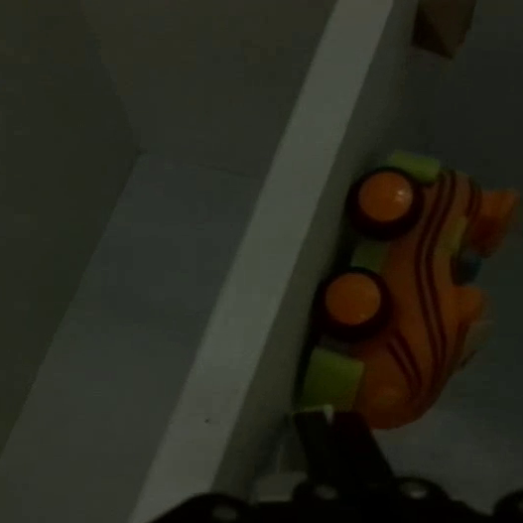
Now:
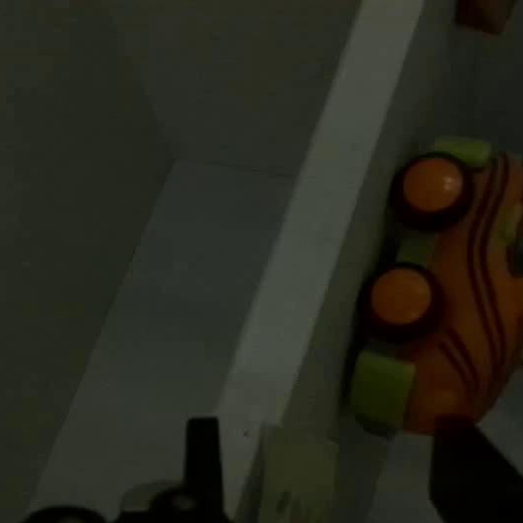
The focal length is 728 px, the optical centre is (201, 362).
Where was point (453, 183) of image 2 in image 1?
[404, 196]
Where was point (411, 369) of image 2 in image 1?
[360, 366]
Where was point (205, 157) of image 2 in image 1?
[172, 151]
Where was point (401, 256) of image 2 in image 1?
[354, 261]
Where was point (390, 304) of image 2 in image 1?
[343, 305]
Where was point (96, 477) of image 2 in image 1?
[55, 462]
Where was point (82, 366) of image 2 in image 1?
[44, 352]
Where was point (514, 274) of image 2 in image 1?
[456, 282]
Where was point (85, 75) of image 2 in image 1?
[57, 67]
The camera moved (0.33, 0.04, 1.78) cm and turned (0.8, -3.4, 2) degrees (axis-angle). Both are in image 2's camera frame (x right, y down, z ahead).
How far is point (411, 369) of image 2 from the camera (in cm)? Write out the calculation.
Same point in image 1: (360, 366)
Lens distortion: small
Corrected for the turn = (360, 366) rotated by (-0.8, 3.4, -2) degrees = (406, 370)
Disparity in x = 406 - 411 = -5 px, too small to triangulate
Depth: about 26.1 cm
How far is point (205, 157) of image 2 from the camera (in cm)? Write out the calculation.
Same point in image 1: (172, 151)
Lens distortion: small
Corrected for the turn = (172, 151) rotated by (-0.8, 3.4, -2) degrees = (208, 163)
Disparity in y = 163 - 157 = 6 px, too small to triangulate
Depth: about 70.4 cm
